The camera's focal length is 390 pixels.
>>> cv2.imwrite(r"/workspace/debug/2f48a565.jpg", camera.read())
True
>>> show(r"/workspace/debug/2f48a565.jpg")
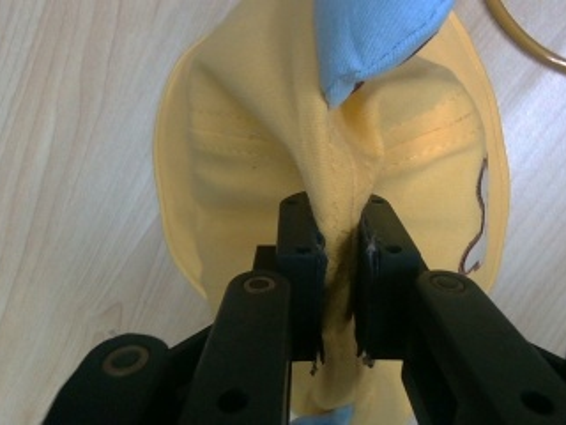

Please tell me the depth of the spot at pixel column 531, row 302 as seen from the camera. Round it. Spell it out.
Eight inches.
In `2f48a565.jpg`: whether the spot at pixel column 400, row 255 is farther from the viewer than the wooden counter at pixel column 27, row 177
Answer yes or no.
No.
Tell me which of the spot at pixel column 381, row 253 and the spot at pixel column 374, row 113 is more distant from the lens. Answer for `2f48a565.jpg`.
The spot at pixel column 374, row 113.
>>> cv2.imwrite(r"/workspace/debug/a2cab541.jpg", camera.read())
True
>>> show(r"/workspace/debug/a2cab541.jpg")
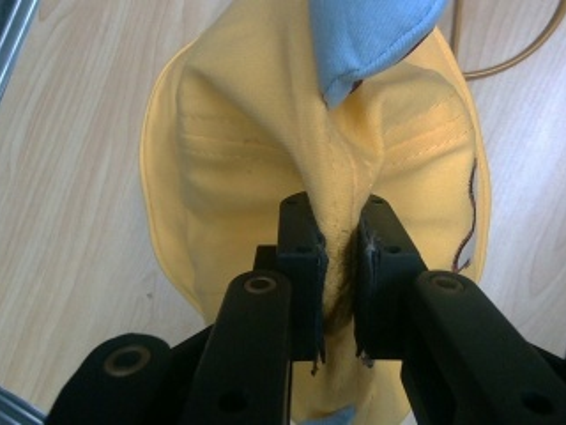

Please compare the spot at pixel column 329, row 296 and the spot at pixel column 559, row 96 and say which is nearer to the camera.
The spot at pixel column 329, row 296.
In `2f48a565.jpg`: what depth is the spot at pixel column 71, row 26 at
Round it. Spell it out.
Eight inches.
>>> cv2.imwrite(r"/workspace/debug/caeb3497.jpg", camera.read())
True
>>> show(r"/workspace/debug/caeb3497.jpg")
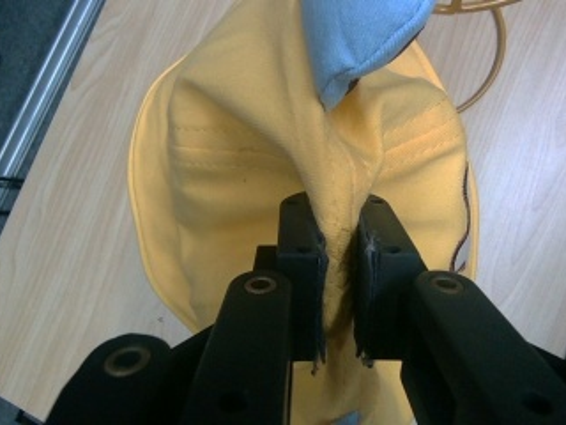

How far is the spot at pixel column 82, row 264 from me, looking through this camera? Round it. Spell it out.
Sixteen inches.
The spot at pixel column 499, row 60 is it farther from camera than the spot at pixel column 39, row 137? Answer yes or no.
No.
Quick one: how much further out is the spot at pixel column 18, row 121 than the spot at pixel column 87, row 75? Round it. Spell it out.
Twenty-eight inches.
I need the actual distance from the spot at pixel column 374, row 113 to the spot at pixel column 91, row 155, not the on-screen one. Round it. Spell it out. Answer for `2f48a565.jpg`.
Seven inches.
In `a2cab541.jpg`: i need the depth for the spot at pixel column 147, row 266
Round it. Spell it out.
Thirteen inches.
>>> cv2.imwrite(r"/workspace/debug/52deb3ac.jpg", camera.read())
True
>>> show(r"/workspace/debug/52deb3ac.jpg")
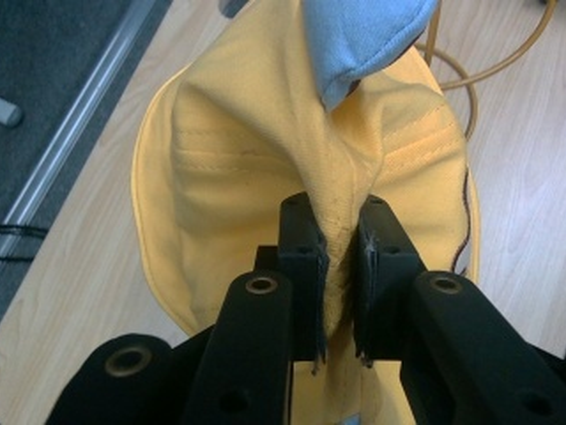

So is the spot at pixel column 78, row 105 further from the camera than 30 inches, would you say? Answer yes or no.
Yes.
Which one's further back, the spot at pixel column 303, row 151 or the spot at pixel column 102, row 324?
The spot at pixel column 102, row 324.
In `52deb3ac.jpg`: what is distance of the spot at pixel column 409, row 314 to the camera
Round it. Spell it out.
Three inches.
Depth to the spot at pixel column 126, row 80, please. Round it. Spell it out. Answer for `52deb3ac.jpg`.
Forty-eight inches.
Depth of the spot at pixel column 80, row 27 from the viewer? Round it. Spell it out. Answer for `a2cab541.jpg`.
Thirteen inches.
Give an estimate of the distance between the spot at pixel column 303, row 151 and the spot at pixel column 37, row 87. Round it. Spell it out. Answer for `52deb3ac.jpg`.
Fifty-eight inches.
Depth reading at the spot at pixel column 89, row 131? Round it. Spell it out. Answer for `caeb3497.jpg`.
Sixteen inches.
